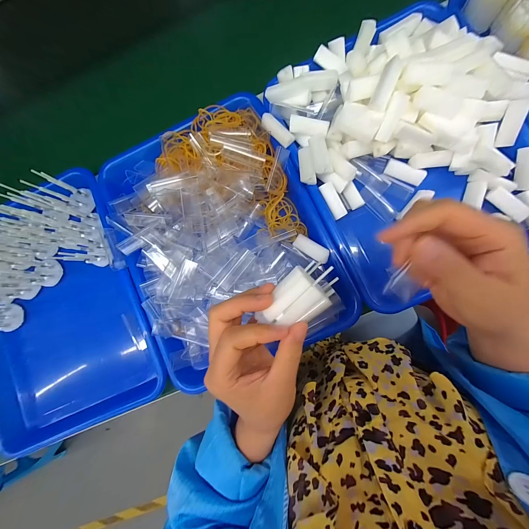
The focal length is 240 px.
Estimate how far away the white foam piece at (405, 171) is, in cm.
29.4
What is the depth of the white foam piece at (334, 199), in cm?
28.5
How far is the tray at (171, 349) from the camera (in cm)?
29.4
